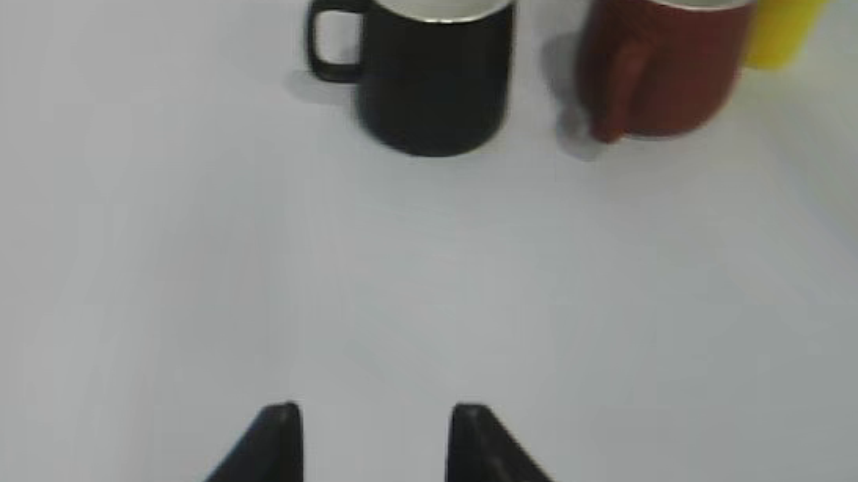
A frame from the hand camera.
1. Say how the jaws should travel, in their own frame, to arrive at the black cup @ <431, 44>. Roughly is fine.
The end effector reaches the black cup @ <431, 44> with its fingertips after moving 3 centimetres right, 3 centimetres up and 30 centimetres forward.
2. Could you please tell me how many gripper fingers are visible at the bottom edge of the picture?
There are two gripper fingers visible.
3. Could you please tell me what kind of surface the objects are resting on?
A plain white surface
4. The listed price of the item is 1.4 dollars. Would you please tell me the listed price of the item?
1.4 dollars
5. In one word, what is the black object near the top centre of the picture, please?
Mug
